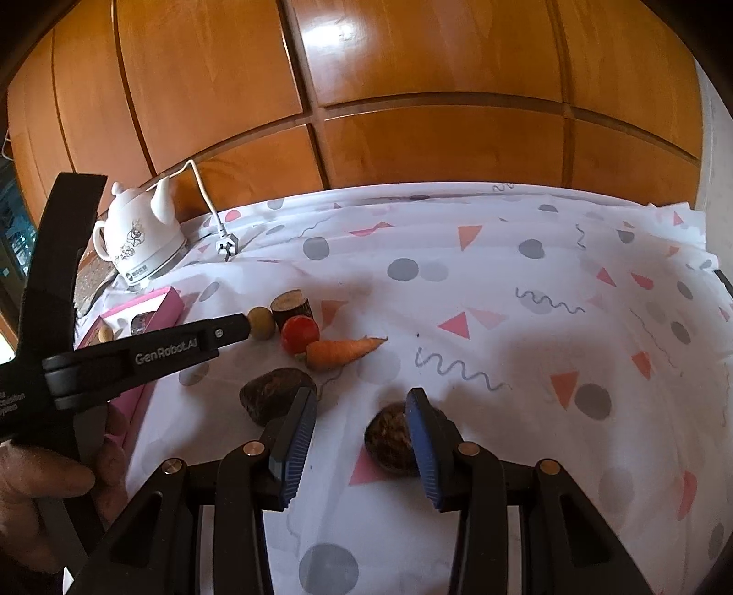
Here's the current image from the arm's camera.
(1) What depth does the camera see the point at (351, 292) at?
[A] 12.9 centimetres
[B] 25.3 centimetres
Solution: [B] 25.3 centimetres
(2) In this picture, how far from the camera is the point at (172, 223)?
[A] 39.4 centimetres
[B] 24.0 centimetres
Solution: [A] 39.4 centimetres
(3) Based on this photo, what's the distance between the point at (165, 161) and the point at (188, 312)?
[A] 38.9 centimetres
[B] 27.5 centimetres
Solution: [A] 38.9 centimetres
